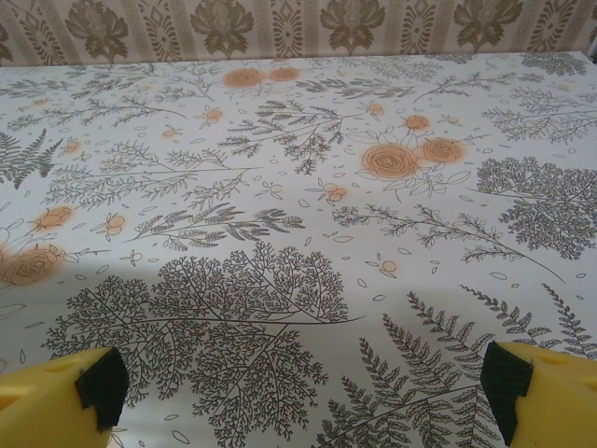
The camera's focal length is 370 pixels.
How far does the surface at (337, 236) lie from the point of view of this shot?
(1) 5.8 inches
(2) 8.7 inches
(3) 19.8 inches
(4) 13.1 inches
2
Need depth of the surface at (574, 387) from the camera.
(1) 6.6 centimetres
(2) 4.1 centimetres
1
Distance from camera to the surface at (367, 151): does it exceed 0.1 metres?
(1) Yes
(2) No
1
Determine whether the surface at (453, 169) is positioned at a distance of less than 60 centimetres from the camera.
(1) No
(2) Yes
2
